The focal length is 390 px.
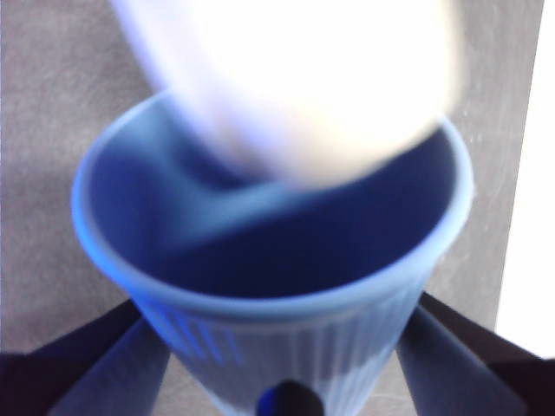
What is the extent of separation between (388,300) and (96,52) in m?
0.166

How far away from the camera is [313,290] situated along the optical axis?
0.143 metres

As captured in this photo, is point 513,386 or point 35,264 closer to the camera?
point 513,386

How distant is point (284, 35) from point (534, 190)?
0.691m

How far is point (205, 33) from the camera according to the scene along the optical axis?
3.59 inches

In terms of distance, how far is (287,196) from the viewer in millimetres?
121

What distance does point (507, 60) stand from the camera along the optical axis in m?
0.545

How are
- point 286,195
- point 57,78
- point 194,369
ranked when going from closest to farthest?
point 194,369, point 286,195, point 57,78

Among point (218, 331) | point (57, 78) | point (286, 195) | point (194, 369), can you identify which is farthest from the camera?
point (57, 78)

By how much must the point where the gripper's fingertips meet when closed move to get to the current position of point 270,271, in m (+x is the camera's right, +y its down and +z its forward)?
(-0.005, -0.003, 0.006)

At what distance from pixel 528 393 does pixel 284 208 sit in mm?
77

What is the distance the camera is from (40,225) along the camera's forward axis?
0.165 metres

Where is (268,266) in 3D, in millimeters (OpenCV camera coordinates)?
(-6, 21, 138)

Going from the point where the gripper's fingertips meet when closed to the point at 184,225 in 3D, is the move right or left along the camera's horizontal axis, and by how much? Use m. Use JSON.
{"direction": "left", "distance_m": 0.028}

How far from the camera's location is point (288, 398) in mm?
73

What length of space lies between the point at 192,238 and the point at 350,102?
0.193 ft

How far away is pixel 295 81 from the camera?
9.2 centimetres

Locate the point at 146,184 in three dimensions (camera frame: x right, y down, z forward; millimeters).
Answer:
(-34, -6, 96)

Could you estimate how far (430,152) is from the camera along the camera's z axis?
85mm

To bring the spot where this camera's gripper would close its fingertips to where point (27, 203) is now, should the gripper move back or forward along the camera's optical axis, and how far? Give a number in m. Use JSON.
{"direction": "forward", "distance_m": 0.027}

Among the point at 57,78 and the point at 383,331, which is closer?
the point at 383,331

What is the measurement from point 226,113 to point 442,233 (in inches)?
2.45

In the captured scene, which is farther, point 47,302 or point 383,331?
point 47,302

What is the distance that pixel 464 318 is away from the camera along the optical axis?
10.1cm

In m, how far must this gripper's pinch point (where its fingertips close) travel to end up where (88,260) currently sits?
0.103

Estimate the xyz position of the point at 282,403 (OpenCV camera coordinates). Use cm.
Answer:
(0.0, 3.6, 7.2)

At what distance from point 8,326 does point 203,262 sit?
0.340 feet
